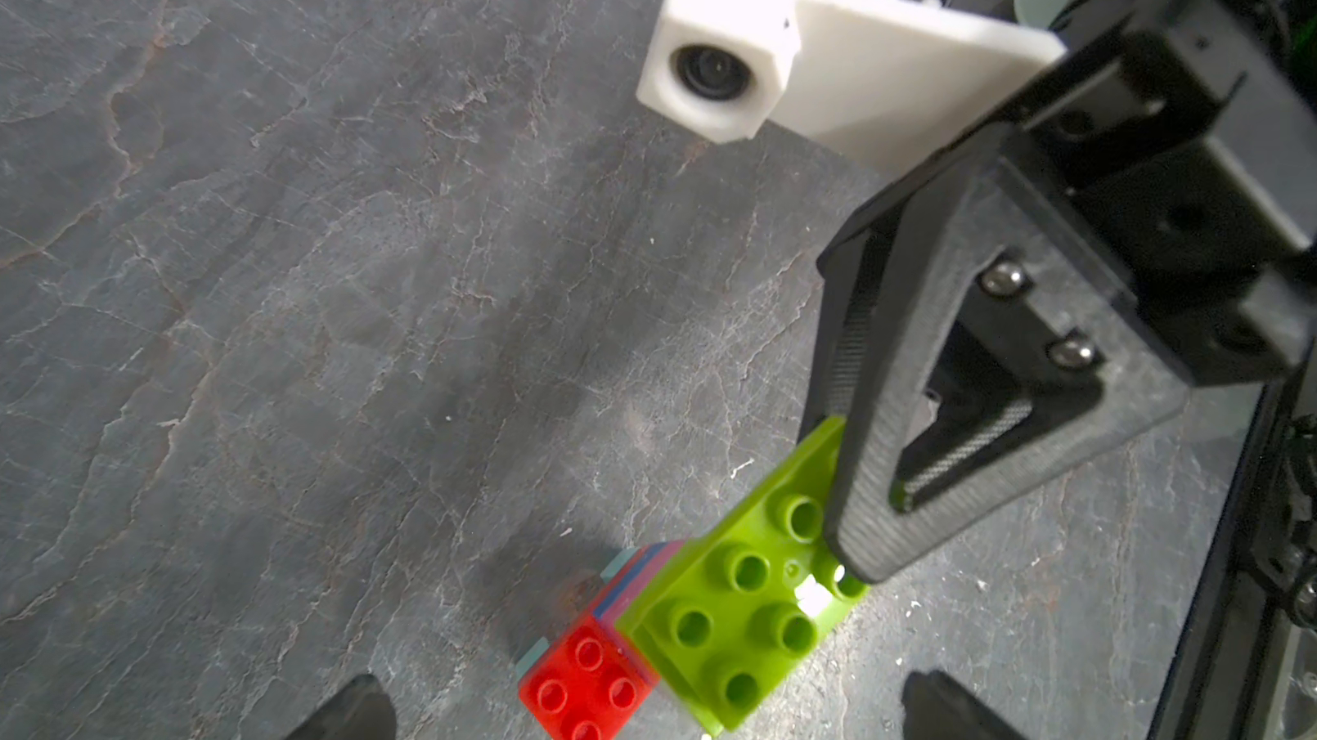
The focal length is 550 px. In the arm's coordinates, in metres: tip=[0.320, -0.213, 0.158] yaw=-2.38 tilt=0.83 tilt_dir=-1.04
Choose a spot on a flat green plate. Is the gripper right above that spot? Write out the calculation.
Flat green plate: at (742, 620)
Going straight down, the gripper lands at: (579, 642)
Gap right in the picture ~ 0.025 m
Gap up in the picture ~ 0.010 m
Picture right, in the arm's axes = (cos(yaw), sin(yaw)) = (cos(-2.38), sin(-2.38)) = (-0.724, -0.690)
Picture up, in the arm's axes = (-sin(yaw), cos(yaw)) = (0.690, -0.724)
Move = gap right * picture right + gap up * picture up = 0.025 * (-0.724, -0.690) + 0.010 * (0.690, -0.724) = (-0.011, -0.024) m
Goal = tip + move = (0.320, -0.213) + (-0.011, -0.024) = (0.309, -0.237) m
Length of the move = sqrt((-0.011)**2 + (-0.024)**2) = 0.026 m
Lined up (within 0.02 m)? 0.026 >= 0.02, so no
